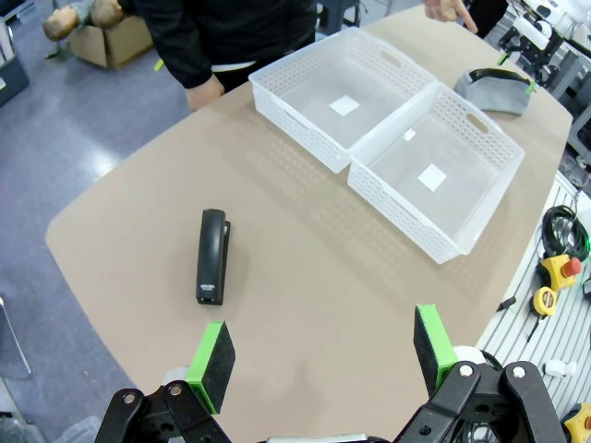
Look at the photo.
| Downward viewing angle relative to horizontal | 63° |
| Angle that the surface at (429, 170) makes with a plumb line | 90° |
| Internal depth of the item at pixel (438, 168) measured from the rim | 7.1 cm |
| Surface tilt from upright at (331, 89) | 89° |
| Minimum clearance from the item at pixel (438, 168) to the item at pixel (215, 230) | 18.2 cm |
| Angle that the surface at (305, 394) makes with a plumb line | 90° |
